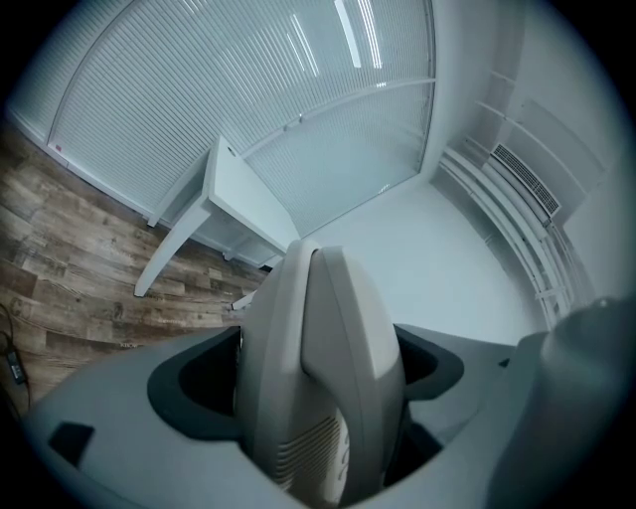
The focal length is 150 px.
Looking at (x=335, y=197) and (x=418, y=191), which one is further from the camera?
(x=418, y=191)

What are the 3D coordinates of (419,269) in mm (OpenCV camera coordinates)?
(1048, 164, 1381)

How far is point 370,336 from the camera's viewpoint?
0.07m

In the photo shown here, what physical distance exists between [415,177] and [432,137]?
53.3 centimetres

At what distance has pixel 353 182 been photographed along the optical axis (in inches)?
52.97

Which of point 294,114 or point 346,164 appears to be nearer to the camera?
point 294,114

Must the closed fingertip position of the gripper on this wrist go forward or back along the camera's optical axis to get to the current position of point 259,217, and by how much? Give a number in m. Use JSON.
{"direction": "forward", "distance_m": 0.464}

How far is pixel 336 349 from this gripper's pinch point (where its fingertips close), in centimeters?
3.6

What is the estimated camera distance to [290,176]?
1.04 metres

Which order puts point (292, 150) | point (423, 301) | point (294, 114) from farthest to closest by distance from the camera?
point (423, 301)
point (292, 150)
point (294, 114)

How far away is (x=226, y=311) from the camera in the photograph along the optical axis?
1.02m

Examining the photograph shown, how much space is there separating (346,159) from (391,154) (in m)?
0.51

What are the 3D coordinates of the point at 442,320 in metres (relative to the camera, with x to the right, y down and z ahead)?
(1.244, 0.669, 1.180)

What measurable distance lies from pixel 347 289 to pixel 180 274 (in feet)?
3.90

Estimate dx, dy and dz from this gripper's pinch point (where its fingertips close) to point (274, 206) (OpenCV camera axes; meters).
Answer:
(-0.295, -0.366, 0.823)

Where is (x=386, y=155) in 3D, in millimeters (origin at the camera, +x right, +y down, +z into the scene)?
(633, -929, 1194)

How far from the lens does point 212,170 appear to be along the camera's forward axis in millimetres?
398

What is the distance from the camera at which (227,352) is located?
83 millimetres

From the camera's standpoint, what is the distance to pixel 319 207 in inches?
57.15

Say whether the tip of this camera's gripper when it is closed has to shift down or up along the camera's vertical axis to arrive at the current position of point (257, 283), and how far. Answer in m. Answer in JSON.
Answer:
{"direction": "down", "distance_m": 0.283}

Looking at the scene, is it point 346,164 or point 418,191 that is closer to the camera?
point 346,164

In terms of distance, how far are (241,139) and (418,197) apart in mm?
1972

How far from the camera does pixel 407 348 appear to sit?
7.6 cm

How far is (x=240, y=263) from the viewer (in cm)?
151.1

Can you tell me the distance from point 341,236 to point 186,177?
1.44 meters

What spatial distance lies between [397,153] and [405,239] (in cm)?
89.3

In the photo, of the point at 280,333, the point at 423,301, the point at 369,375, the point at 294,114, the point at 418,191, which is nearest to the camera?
the point at 369,375
